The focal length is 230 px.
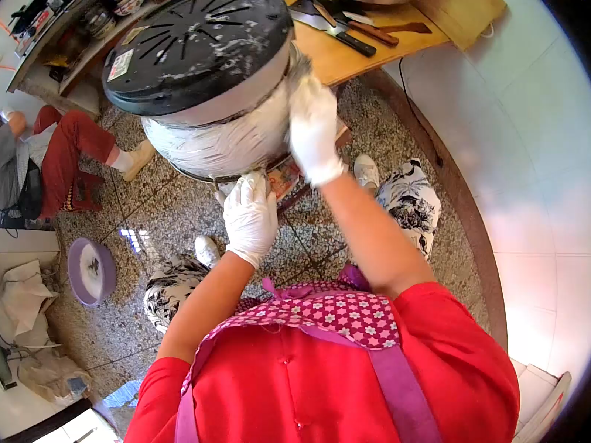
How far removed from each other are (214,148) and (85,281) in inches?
47.34

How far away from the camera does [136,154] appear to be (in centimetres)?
84.5

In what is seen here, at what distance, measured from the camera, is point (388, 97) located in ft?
2.91

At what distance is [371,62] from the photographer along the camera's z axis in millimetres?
402

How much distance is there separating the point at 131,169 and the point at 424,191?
44.33 inches

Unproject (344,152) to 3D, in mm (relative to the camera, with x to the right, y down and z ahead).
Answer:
(198, -269, 858)

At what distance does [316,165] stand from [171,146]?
8.34 inches

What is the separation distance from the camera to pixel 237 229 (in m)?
0.36

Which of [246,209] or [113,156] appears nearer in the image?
[246,209]

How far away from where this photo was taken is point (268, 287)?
306 millimetres

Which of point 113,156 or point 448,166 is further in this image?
point 448,166

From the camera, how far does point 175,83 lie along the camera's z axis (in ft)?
0.57

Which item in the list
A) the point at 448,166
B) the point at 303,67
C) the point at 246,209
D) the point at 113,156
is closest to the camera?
the point at 303,67

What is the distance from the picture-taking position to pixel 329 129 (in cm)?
29.0

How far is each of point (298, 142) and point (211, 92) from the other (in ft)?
0.43

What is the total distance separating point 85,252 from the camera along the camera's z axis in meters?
0.78

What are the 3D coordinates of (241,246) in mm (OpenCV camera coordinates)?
(-88, 42, 362)

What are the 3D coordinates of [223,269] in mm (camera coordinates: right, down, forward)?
(-109, 73, 329)

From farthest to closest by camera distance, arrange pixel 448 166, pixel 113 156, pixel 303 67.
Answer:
1. pixel 448 166
2. pixel 113 156
3. pixel 303 67

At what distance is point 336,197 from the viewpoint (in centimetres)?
29.9

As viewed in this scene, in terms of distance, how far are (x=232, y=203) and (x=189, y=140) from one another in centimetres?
12.4

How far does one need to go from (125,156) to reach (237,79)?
937 mm
